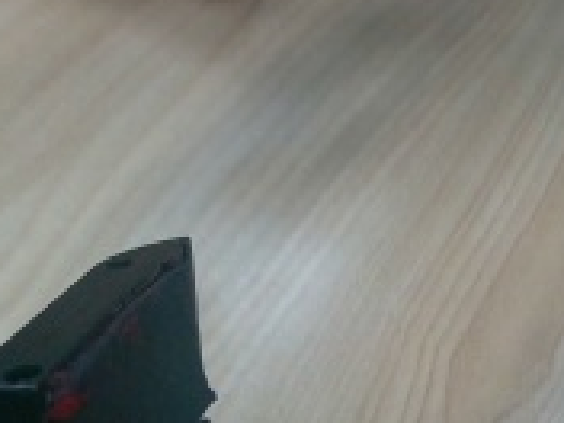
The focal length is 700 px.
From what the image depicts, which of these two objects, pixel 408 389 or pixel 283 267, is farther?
pixel 283 267

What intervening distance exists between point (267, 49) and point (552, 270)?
0.384ft

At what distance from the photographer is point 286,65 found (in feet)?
0.751

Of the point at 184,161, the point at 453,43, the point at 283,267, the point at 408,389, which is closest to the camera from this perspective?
the point at 408,389

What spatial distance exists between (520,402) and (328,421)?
1.78 inches

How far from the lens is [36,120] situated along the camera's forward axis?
0.218m

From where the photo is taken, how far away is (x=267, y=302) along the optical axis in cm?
17.5

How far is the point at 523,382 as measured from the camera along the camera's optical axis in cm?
15.7

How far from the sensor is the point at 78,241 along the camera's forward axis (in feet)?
0.622

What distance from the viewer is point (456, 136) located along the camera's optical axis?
20.7cm

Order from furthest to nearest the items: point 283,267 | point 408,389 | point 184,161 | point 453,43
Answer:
point 453,43 → point 184,161 → point 283,267 → point 408,389

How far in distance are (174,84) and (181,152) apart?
0.093ft

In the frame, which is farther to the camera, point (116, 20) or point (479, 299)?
point (116, 20)

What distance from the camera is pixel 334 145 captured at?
20.7 cm

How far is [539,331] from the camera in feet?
0.542

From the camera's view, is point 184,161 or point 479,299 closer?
point 479,299

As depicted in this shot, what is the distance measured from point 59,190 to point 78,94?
0.037 metres

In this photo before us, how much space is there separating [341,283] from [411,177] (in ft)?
0.135

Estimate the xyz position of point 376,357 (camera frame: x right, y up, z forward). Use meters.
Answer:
(0.023, -0.035, 0.164)

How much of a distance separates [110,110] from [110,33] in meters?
0.035

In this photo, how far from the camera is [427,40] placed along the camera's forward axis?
9.26 inches

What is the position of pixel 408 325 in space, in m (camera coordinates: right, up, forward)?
(0.032, -0.028, 0.169)

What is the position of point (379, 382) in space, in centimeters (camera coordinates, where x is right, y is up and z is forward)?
(2.3, -4.0, 16.0)
